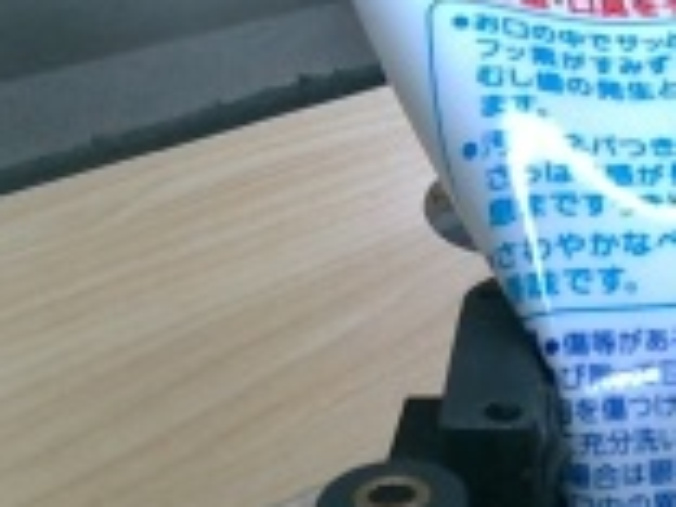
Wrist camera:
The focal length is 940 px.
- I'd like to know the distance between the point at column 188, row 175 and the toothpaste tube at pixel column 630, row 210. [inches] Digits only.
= 10.6
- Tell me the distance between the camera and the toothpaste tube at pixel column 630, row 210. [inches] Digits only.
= 3.5
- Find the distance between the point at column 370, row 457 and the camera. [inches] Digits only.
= 10.0
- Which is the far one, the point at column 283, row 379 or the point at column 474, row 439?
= point at column 283, row 379
